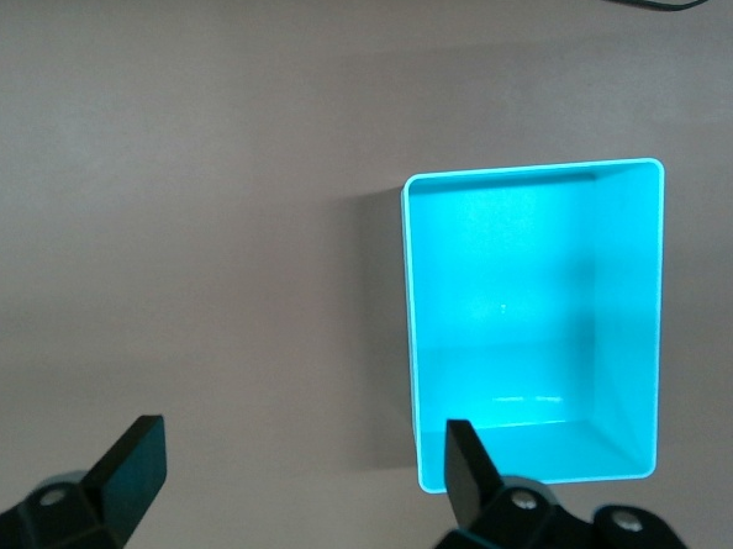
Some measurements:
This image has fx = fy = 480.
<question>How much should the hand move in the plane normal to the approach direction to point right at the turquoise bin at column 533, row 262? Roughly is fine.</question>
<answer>Move 23 cm right and 1 cm up to align with the turquoise bin.</answer>
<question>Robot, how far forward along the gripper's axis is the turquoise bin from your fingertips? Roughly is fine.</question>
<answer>It's 37 cm.</answer>
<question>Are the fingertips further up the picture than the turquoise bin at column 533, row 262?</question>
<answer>No.</answer>
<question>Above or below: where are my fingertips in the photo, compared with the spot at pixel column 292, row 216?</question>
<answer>In the photo, the fingertips are below the spot at pixel column 292, row 216.</answer>
